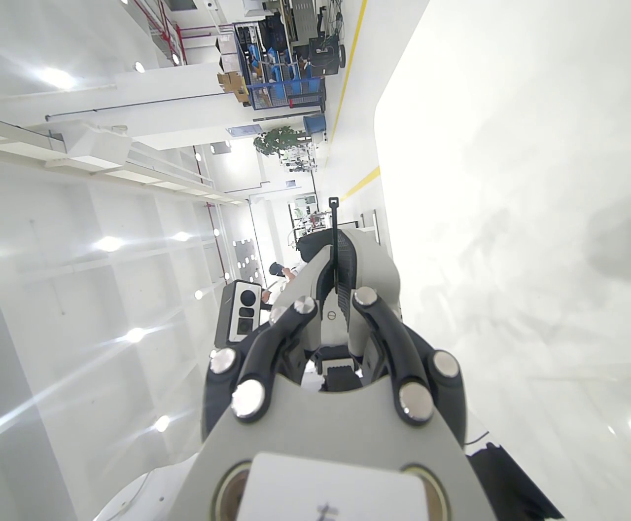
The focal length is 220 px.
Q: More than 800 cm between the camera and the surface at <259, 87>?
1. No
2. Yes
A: 1.
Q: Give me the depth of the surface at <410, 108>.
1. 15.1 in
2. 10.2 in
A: 1.
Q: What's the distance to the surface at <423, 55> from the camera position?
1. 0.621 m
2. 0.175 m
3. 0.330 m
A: 3.
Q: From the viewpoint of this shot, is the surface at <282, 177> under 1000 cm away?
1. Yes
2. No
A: 1.
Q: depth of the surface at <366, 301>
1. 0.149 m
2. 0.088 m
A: 2.
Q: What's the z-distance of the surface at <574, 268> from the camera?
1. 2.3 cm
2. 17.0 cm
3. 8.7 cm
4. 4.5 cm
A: 2.
